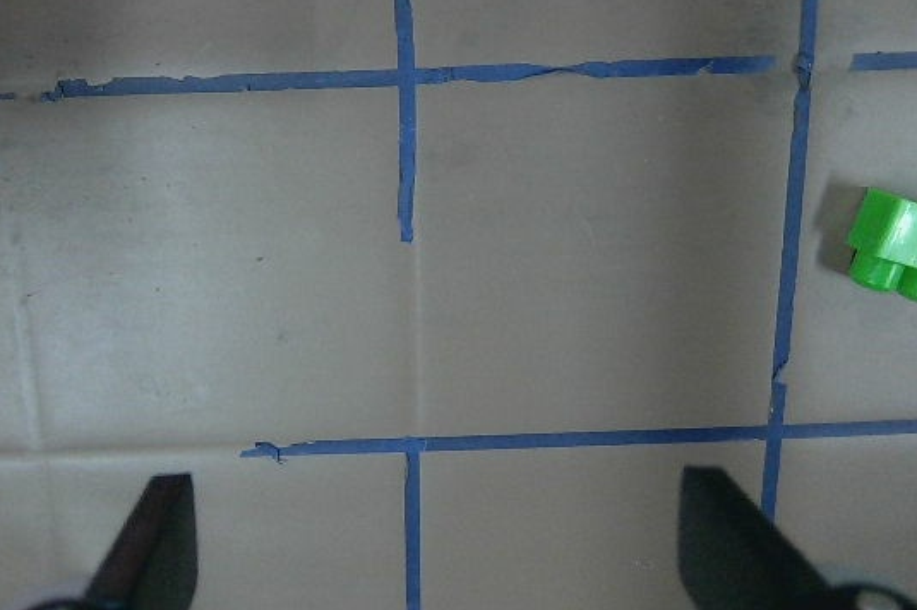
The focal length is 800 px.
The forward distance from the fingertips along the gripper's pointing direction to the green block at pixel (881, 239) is 31.0 cm.
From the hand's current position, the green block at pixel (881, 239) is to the right.
